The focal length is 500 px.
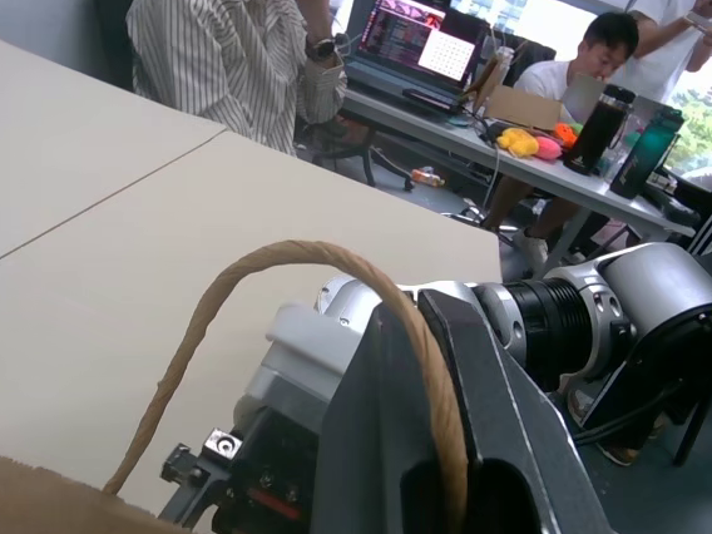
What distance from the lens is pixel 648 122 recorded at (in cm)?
122.3

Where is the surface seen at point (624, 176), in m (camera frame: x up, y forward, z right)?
(0.227, 1.223, 0.668)

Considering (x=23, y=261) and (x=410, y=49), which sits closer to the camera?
(x=23, y=261)

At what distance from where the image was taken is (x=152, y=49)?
3.174 feet

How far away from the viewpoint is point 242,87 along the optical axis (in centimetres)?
105.2

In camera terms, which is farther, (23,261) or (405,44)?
(405,44)

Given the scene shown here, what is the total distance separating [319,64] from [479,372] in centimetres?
114.5

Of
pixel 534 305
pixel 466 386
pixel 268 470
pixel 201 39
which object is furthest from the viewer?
pixel 201 39

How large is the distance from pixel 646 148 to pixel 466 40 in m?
0.537

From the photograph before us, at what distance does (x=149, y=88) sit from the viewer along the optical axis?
3.331 ft

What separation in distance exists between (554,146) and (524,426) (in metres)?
1.325

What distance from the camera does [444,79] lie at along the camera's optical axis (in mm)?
1384

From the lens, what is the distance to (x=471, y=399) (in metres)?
0.063

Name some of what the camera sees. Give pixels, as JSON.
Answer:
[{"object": "tan cord handle", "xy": [356, 266]}]

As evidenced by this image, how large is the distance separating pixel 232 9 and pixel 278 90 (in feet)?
0.623

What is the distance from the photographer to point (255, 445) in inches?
5.59

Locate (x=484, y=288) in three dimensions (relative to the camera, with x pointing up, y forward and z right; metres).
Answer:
(-0.013, 0.278, 0.072)

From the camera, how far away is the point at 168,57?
3.076 ft
